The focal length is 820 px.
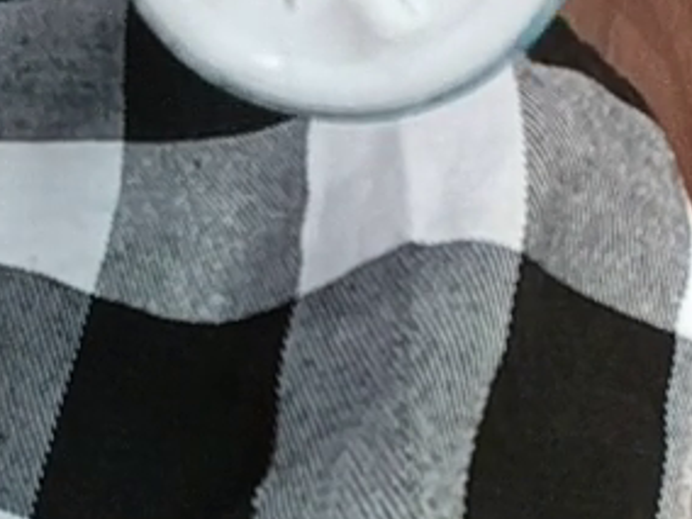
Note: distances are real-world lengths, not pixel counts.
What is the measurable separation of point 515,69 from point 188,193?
0.058 m

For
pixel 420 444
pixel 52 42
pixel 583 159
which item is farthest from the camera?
pixel 52 42

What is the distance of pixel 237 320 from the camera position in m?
0.126

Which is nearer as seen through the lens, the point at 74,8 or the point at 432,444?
the point at 432,444

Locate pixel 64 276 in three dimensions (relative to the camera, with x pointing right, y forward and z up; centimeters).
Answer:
(-4.5, 12.7, -0.2)

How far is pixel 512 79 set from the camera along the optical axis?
12.5 cm

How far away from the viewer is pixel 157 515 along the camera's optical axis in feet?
0.352

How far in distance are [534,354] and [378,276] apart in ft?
0.080

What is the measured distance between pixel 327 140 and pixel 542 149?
3.5 cm

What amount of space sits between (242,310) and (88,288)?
2.5cm

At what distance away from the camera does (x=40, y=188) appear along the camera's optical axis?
13.7 cm

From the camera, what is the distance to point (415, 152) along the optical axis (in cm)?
12.0

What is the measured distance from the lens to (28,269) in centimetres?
12.5

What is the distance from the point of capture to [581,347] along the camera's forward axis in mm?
118

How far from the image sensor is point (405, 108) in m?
0.073

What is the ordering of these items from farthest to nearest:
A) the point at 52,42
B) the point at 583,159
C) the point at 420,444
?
the point at 52,42 > the point at 583,159 > the point at 420,444

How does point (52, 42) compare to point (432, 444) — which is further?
point (52, 42)

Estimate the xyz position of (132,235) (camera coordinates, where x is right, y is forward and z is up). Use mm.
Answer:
(-36, 135, 5)

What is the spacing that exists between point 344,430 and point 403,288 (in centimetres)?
2.1

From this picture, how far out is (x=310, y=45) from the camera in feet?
0.233

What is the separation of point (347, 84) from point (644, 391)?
0.077 metres

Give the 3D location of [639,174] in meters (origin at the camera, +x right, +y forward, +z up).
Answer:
(0.048, 0.129, 0.015)

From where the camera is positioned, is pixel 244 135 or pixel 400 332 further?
pixel 244 135
